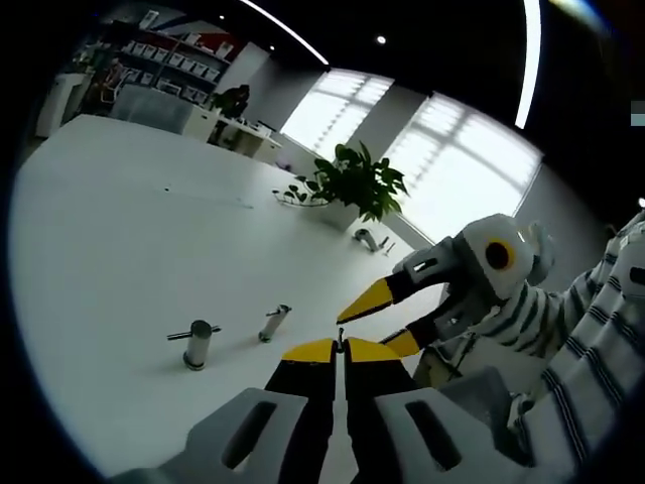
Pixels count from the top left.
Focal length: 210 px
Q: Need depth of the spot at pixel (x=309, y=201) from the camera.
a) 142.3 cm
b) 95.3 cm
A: b)
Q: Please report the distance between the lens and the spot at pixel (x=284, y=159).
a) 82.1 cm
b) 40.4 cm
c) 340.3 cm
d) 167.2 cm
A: c)
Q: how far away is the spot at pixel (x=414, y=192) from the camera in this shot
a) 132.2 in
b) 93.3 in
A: b)
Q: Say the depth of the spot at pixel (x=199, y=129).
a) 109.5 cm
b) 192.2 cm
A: b)
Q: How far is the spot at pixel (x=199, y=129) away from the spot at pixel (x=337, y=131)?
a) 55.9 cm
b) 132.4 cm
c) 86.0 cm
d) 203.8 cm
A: d)
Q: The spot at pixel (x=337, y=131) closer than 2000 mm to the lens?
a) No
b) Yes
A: a)
